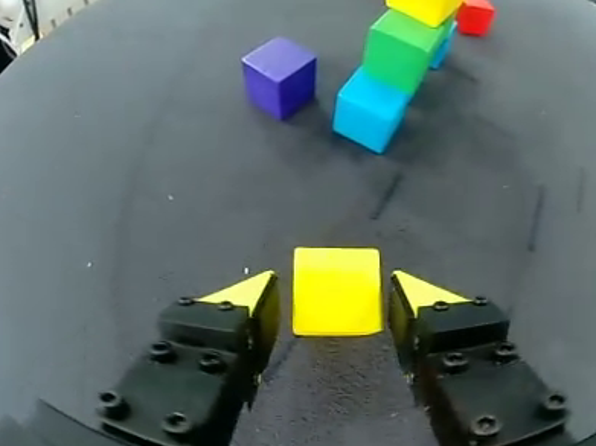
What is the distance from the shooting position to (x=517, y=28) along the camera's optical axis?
227 mm

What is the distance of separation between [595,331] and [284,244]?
180 millimetres

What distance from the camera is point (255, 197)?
0.156 metres

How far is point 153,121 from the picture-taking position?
17.6cm

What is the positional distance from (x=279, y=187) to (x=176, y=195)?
54 millimetres

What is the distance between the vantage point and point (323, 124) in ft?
0.571

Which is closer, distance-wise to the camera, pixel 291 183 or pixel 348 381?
pixel 348 381

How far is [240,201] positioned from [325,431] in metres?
0.112

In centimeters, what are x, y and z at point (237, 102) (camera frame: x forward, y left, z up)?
(18.1, 3.8, 7.0)

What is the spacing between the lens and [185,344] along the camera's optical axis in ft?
0.244

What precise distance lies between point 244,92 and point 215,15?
105 millimetres

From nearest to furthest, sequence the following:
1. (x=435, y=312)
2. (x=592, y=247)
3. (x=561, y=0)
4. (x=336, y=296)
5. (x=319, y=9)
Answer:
(x=435, y=312) → (x=336, y=296) → (x=592, y=247) → (x=319, y=9) → (x=561, y=0)

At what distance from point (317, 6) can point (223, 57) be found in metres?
0.100

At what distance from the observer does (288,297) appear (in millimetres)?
137

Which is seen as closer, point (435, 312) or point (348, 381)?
point (435, 312)

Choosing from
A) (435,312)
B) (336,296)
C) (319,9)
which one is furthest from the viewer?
(319,9)

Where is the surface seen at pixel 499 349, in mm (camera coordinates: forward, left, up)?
(62, -46, -33)

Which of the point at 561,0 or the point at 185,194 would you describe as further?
the point at 561,0

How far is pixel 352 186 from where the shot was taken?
6.21 inches

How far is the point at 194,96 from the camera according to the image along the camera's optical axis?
184mm

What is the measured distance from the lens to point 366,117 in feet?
0.481

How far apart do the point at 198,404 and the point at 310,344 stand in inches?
3.10

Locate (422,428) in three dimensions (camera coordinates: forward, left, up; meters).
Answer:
(0.111, -0.048, -0.092)
